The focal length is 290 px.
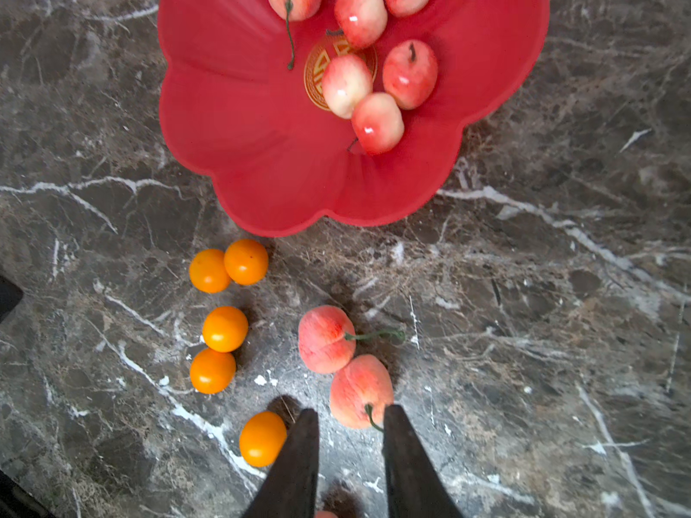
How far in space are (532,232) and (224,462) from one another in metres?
0.292

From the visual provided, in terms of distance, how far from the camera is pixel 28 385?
0.330 metres

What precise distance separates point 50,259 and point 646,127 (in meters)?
0.530

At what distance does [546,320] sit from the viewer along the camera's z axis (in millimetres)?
180

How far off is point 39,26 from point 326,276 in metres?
0.445

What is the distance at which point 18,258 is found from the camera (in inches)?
13.42

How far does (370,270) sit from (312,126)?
0.116 m

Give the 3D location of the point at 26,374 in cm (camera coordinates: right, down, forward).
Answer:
(-35.6, 12.0, 33.1)

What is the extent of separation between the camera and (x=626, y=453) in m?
0.166

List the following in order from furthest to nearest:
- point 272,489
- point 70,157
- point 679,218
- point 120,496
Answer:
1. point 70,157
2. point 120,496
3. point 679,218
4. point 272,489

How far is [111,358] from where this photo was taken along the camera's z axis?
292 mm

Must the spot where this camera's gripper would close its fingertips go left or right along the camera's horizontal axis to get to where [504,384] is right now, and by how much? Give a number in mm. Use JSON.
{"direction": "right", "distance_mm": 100}

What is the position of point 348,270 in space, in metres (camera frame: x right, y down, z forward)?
(0.003, 0.008, 0.220)

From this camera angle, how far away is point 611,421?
169mm

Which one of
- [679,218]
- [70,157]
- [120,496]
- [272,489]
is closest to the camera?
[272,489]

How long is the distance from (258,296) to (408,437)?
18.9 cm

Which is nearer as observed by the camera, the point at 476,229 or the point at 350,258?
the point at 476,229

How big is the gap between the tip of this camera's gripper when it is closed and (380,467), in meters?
0.147

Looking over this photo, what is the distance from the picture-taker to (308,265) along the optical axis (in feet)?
0.758

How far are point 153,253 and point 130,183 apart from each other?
0.073 meters

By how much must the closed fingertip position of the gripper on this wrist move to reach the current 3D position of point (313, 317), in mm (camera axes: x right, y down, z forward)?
(-23, -15, 93)

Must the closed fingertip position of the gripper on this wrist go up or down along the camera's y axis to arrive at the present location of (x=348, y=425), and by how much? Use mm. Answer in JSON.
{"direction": "down", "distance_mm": 47}

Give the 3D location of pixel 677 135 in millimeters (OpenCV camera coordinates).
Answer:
(192, -66, 163)

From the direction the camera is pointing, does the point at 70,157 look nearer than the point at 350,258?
No

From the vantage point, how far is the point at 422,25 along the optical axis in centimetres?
20.2

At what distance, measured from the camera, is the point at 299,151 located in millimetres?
231

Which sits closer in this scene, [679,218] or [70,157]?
[679,218]
